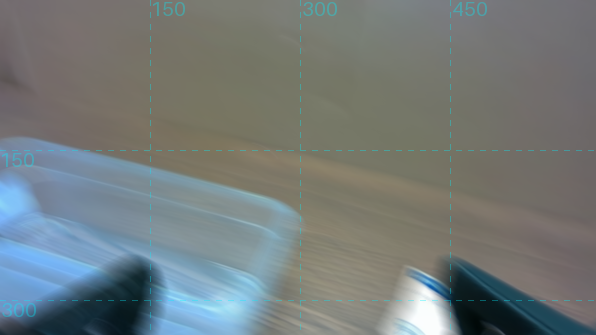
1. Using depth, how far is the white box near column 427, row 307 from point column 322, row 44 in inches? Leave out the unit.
18.2
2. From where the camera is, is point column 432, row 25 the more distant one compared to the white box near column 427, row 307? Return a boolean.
True
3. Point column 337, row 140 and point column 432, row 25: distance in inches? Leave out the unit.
10.3
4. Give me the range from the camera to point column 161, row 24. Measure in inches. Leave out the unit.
24.6
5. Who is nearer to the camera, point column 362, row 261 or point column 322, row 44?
point column 362, row 261
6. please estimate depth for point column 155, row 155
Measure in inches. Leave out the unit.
22.2
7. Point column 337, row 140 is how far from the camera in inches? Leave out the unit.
24.6
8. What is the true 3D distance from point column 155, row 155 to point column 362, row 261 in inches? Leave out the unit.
16.4
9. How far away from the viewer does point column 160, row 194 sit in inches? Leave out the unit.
12.7
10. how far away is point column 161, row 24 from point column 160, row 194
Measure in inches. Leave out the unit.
18.3
